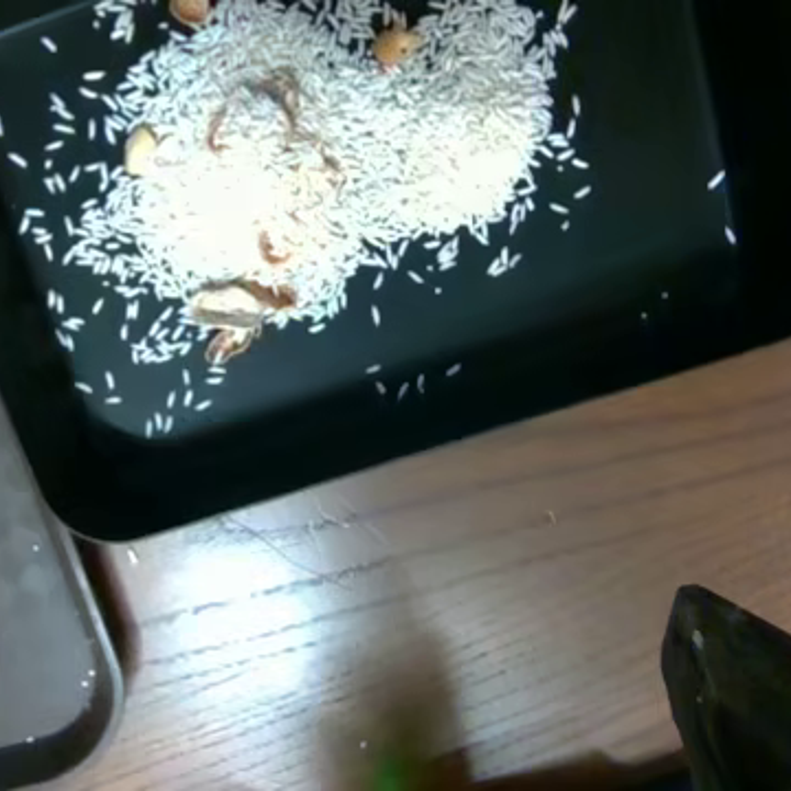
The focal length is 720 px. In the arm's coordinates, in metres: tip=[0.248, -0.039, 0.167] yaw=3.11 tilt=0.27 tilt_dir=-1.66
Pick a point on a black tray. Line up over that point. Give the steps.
Black tray: at (640, 297)
Spot straight below the gripper: (308, 408)
Gap right in the image: about 0.123 m
Gap up in the image: about 0.042 m
Image right, in the arm's axes = (cos(yaw), sin(yaw)) = (cos(3.11), sin(3.11)) = (-1.000, 0.032)
Image up, in the arm's axes = (-sin(yaw), cos(yaw)) = (-0.032, -1.000)
Move = gap right * image right + gap up * image up = 0.123 * (-1.000, 0.032) + 0.042 * (-0.032, -1.000) = (-0.124, -0.038) m
Target = tip + move = (0.248, -0.039) + (-0.124, -0.038) = (0.124, -0.077) m
Distance to move = sqrt((-0.124)^2 + (-0.038)^2) = 0.130 m
Lined up to begin with (within 0.02 m)? 0.130 >= 0.02, so no
